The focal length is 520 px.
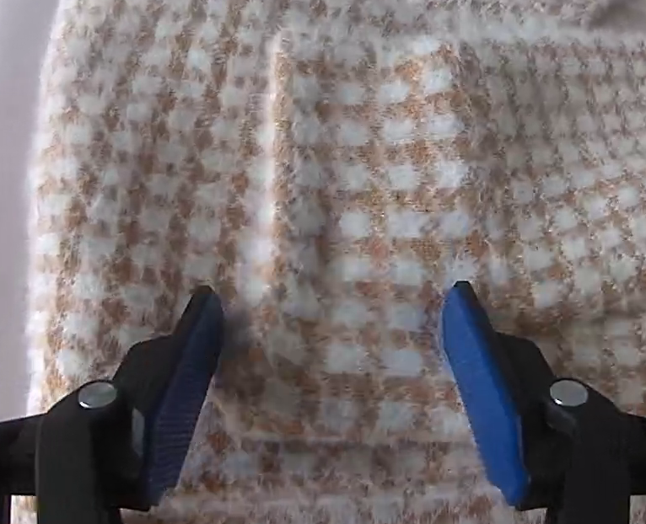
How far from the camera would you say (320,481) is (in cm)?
11.5

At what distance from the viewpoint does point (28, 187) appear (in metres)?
0.15

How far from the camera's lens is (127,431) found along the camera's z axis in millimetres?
76

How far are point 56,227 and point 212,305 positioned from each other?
48 mm

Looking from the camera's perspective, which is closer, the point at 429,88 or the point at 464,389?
the point at 464,389

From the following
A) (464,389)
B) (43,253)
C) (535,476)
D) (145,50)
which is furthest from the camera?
(145,50)

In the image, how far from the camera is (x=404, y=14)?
16.9cm

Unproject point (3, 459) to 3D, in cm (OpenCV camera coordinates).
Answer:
(-5.2, 3.5, 7.0)

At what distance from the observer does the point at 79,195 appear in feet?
0.41

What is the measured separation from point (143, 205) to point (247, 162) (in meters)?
0.03

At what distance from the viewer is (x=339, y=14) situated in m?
0.16

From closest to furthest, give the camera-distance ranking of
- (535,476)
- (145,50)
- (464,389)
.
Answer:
1. (535,476)
2. (464,389)
3. (145,50)

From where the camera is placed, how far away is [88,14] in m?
0.14

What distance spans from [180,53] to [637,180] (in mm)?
150

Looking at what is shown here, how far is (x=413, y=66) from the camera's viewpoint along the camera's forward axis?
0.14m

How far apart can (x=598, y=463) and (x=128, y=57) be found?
15.5cm

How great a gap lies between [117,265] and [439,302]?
0.08 m

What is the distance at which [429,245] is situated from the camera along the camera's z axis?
129mm

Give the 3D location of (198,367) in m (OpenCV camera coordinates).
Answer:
(-0.025, 0.022, 0.101)

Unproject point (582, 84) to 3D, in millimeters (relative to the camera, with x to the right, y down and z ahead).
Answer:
(90, -58, 155)

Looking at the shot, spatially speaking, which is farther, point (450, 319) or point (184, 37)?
point (184, 37)

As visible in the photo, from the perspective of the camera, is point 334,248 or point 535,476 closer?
point 535,476

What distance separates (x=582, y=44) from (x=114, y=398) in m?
0.18
